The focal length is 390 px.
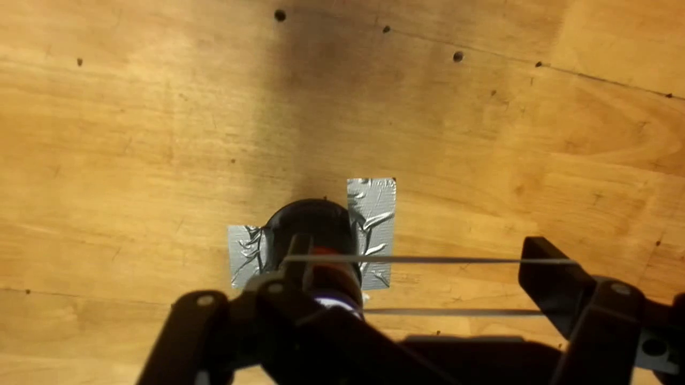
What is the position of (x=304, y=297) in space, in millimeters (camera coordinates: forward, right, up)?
(111, -11, -29)

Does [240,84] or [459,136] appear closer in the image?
[240,84]

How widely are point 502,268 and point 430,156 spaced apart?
0.159m

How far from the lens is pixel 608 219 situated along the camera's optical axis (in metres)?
0.422

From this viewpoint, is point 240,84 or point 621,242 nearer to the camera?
point 240,84

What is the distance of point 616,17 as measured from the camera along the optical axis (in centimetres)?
34.7

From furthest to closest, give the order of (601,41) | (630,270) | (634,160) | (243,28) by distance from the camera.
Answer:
(630,270) → (634,160) → (601,41) → (243,28)

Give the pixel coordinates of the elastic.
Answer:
(444, 260)

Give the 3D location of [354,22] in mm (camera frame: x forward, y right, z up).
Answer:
(327, 7, 144)

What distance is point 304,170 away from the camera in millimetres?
370

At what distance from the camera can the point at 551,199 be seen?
1.337ft

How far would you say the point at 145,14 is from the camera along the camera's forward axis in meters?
0.310

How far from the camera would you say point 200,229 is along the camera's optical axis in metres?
0.380

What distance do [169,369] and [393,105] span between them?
0.308 m

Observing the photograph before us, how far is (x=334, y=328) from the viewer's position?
0.295 feet

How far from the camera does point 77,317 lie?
0.402m

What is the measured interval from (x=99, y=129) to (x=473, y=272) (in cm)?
39.1

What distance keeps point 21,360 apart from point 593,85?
0.638 m
